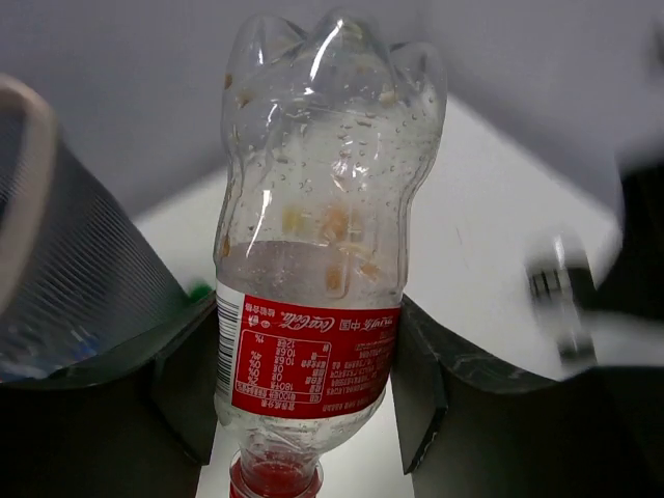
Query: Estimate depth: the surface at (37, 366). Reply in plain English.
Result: The distance between the lens and the surface at (37, 366) is 252 mm.
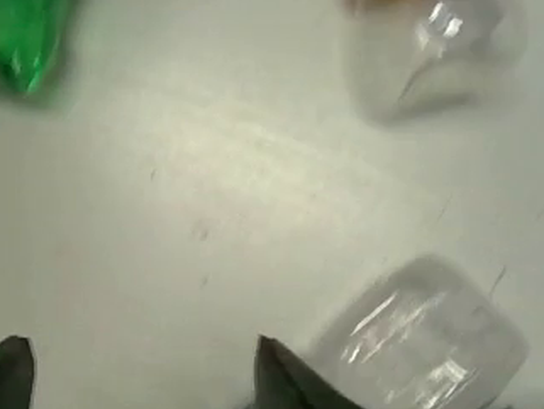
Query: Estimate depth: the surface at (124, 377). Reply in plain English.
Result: The distance between the lens and the surface at (124, 377) is 327 mm.
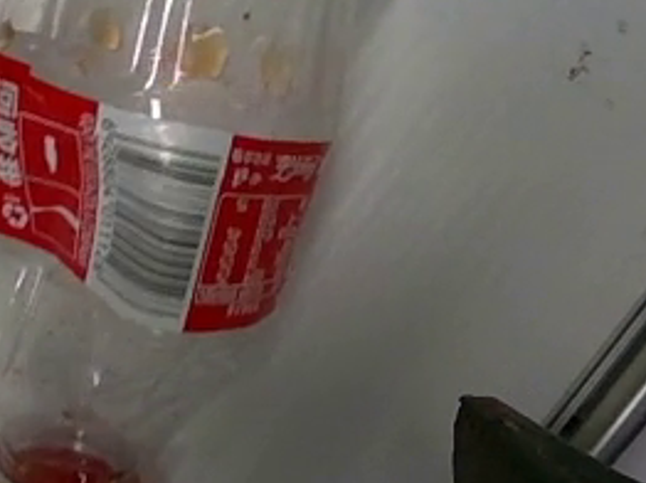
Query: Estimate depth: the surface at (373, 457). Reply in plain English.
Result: The distance between the lens and the surface at (373, 457) is 208 mm.
